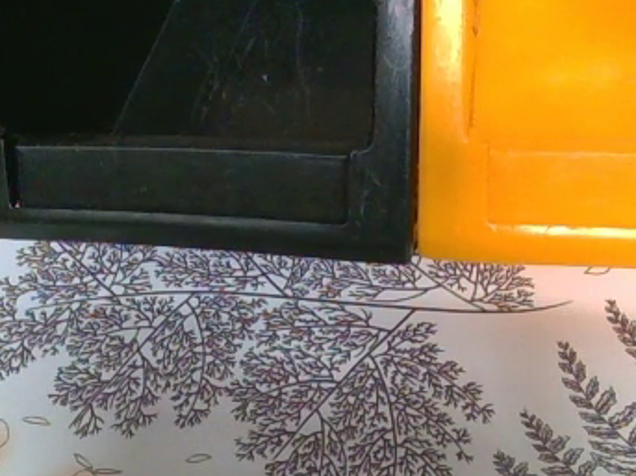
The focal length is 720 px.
**Question:** Tell me how far into the scene the spot at x=306, y=132 sits, measured from the camera. Measure in cm.
**Answer:** 23.9

**Question:** Calculate the distance from the spot at x=520, y=280 to the spot at x=306, y=132. Measure in cm.
**Answer:** 8.6

**Question:** whats closer to the camera the spot at x=520, y=280 or the spot at x=494, y=182
**Answer:** spot at x=494, y=182

**Question:** By what amount is the spot at x=633, y=113 deeper than the spot at x=560, y=249, in cm?
**Answer:** 5.9

**Question:** distance from camera to the spot at x=95, y=39, in cm?
**Answer:** 23.4

**Question:** I'm checking: the spot at x=12, y=369 further than 49 centimetres from the camera?
**Answer:** No.

